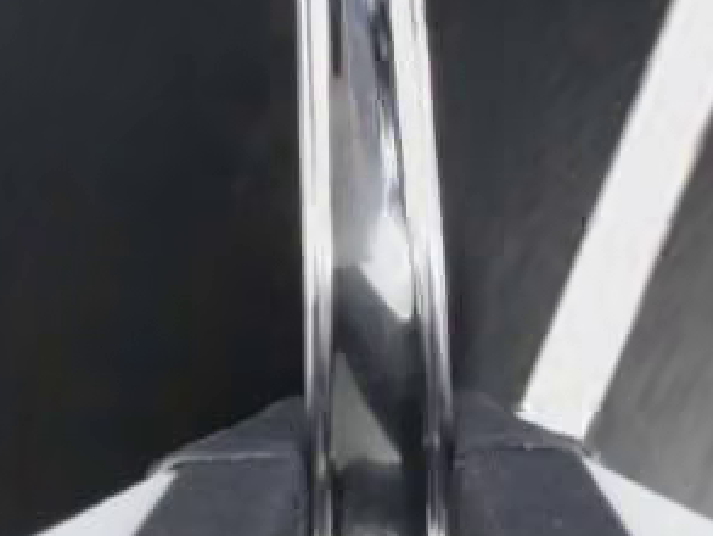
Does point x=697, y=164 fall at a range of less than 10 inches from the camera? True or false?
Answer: true
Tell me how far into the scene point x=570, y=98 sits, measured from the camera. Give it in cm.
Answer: 18 centimetres
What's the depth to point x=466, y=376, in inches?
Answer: 7 inches
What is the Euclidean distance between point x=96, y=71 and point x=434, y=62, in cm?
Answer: 4 centimetres
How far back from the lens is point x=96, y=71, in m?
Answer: 0.17 metres
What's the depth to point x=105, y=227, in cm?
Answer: 18 centimetres
